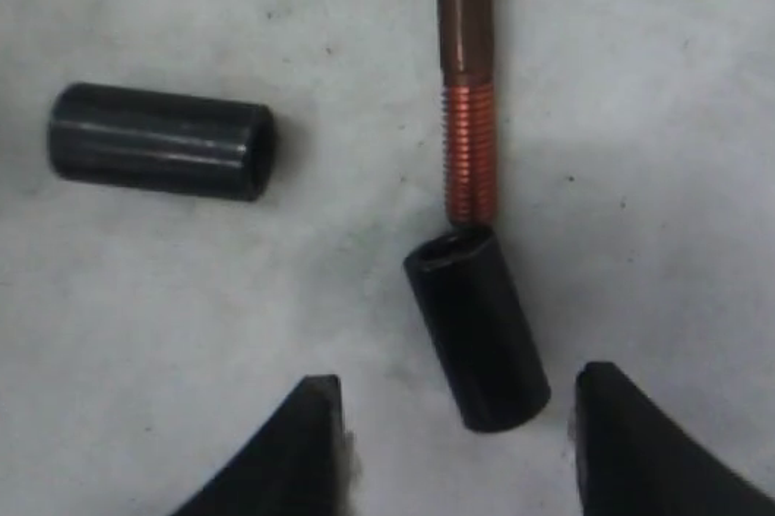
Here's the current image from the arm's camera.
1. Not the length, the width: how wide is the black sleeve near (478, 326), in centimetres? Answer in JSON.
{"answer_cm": 1.8}
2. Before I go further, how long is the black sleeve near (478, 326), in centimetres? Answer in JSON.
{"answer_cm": 3.9}
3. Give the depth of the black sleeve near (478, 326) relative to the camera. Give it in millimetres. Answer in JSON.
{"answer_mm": 131}
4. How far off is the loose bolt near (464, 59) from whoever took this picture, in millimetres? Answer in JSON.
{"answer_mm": 127}
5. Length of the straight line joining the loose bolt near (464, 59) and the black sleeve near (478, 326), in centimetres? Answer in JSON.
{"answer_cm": 4.8}
